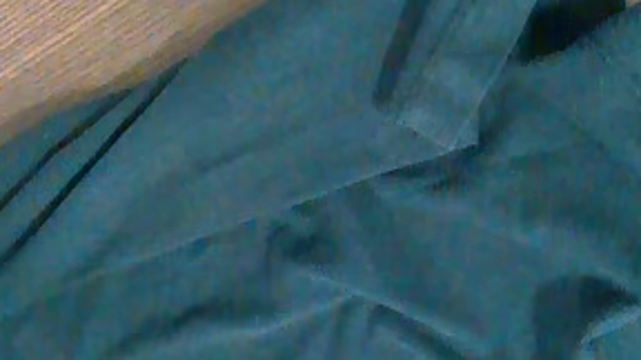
Relative to the camera, the spot at pixel (593, 223) sits at a depth of 25.3 centimetres.
The spot at pixel (243, 41) appears at a camera distance of 28.5 centimetres.
A straight line from the spot at pixel (548, 296) to the spot at pixel (116, 314) would be 18.7 centimetres long.
Of the spot at pixel (194, 238) and the spot at pixel (548, 296), the one sitting further away is the spot at pixel (194, 238).
